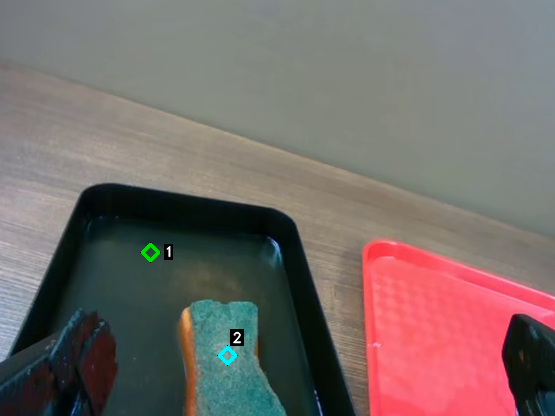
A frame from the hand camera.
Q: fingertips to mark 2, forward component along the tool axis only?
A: For the fingertips to be even with mark 2, the arm must advance 110 mm.
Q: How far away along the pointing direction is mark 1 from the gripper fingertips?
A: To be level with mark 1, the gripper must still advance 211 mm.
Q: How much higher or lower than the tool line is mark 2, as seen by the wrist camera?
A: For the arm to point straight at mark 2, its up/down shift in the gripper's own frame is 128 mm down.
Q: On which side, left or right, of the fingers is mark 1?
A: Relative to the end effector, mark 1 falls on the left.
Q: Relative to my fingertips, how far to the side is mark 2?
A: The TCP must translate sideways to align with mark 2, by 51 mm to the left.
